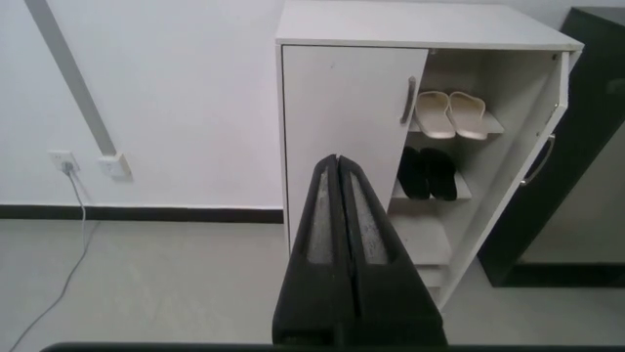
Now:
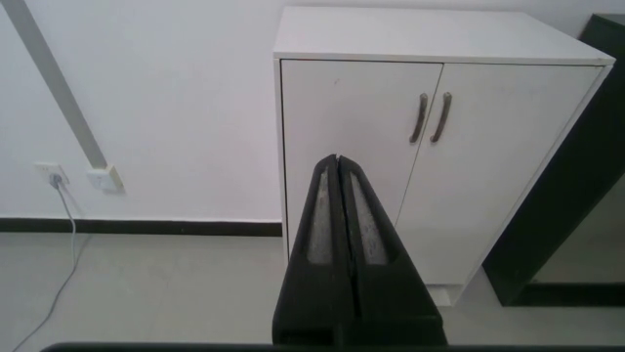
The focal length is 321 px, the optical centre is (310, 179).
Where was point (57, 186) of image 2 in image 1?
[68, 173]
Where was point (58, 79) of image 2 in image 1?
[73, 70]
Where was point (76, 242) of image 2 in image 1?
[86, 228]
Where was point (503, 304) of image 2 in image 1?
[493, 285]
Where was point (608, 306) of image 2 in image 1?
[593, 287]
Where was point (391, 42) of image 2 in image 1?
[381, 30]
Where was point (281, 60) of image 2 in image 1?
[283, 45]
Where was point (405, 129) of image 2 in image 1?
[395, 112]
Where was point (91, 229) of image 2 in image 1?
[100, 216]
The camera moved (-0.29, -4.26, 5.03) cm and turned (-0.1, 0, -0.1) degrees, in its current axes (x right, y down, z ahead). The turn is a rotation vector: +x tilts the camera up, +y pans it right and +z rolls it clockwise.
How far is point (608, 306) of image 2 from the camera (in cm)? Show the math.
Match in image 1: (593, 287)
Lens distortion: small
With the camera's turn undone = (593, 287) rotated by (0.1, 0, 0.1) degrees = (593, 287)
Shift in y = 287 − 306 = -19 px
Pixels from centre = 287 − 179 = 108 px
Depth = (focal length × move down − pixels from centre × move ahead) / shift = (321 × (-4.26) − 108 × 5.03) / (-19) = (-1367.46 − 543.24) / (-19) = -1910.7 / (-19) = 100.6 cm
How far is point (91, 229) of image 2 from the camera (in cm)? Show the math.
Match in image 1: (100, 216)
Lens distortion: small
With the camera's turn undone = (100, 216) rotated by (0.1, 0, 0.1) degrees = (100, 215)
Shift in y = 215 − 229 = -14 px
Pixels from centre = 215 − 179 = 36 px
Depth = (focal length × move down − pixels from centre × move ahead) / shift = (321 × (-4.26) − 36 × 5.03) / (-14) = (-1367.46 − 181.08) / (-14) = -1548.54 / (-14) = 110.6 cm
